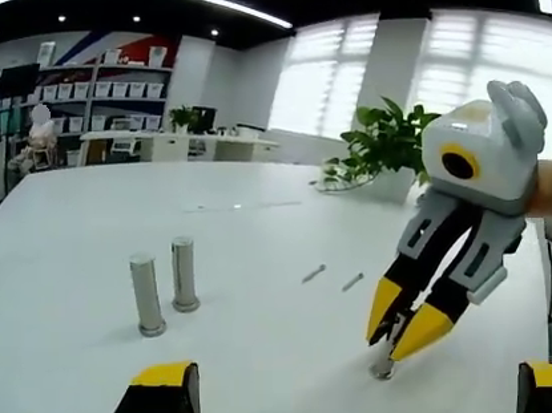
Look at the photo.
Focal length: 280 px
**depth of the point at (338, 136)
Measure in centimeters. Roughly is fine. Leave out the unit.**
328

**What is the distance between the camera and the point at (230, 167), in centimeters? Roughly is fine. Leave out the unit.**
105

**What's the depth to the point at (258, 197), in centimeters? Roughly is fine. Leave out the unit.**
68

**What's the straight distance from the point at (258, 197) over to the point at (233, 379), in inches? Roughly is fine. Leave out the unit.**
21

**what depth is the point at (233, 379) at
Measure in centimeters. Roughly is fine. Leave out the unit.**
17

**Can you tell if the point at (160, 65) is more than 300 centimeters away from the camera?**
yes

